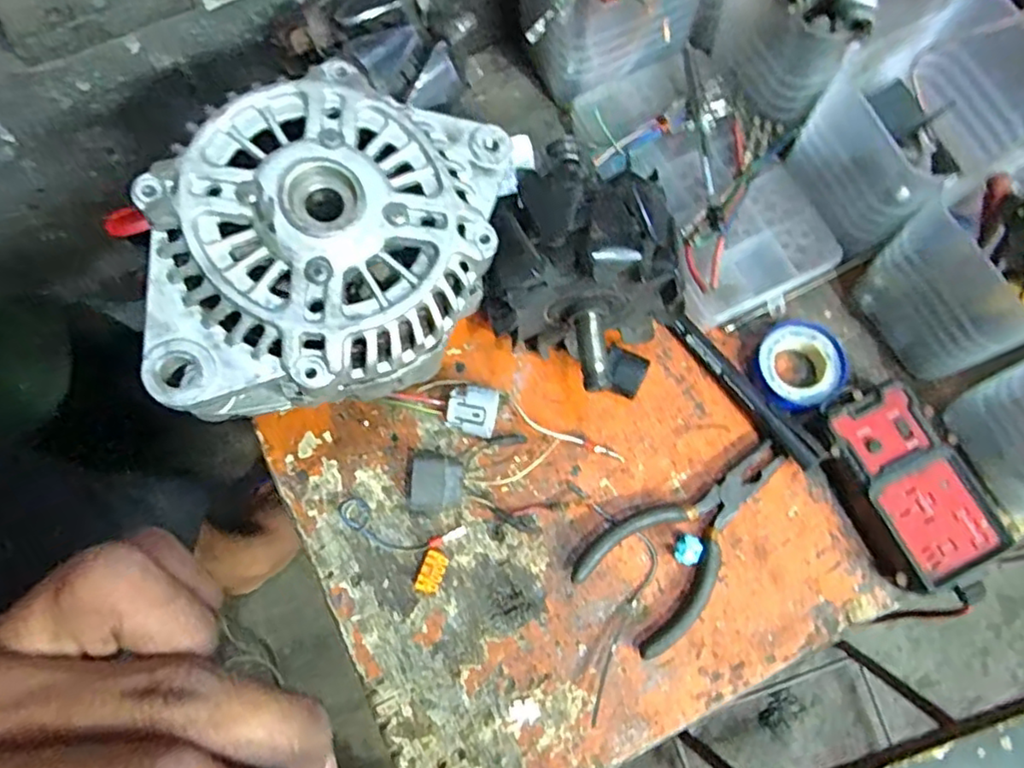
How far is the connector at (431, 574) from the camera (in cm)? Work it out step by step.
Edges: (440, 549), (422, 595)
Actual size parallel to the image plane ≈ 2.8 cm
Apparent size = √((440 − 422)² + (595 − 549)²) = 49 px
Focal length ≈ 630 px
Depth = focal length × actual size ÷ apparent size = 630 × 2.8 ÷ 49 = 36.0 cm
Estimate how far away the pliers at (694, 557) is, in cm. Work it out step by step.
Edges: (767, 441), (641, 657)
Actual size parallel to the image plane ≈ 13.8 cm
Apparent size = √((767 − 641)² + (657 − 441)²) = 250 px
Depth = focal length × actual size ÷ apparent size = 630 × 13.8 ÷ 250 = 34.8 cm
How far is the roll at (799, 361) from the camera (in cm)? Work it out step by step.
Edges: (750, 367), (850, 367)
Actual size parallel to the image plane ≈ 5.8 cm
Apparent size = 850 − 750 = 100 px
Depth = focal length × actual size ÷ apparent size = 630 × 5.8 ÷ 100 = 36.5 cm
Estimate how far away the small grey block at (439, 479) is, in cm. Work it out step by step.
Edges: (431, 452), (431, 515)
Actual size parallel to the image plane ≈ 3.5 cm
Apparent size = 515 − 452 = 63 px
Depth = focal length × actual size ÷ apparent size = 630 × 3.5 ÷ 63 = 35.0 cm
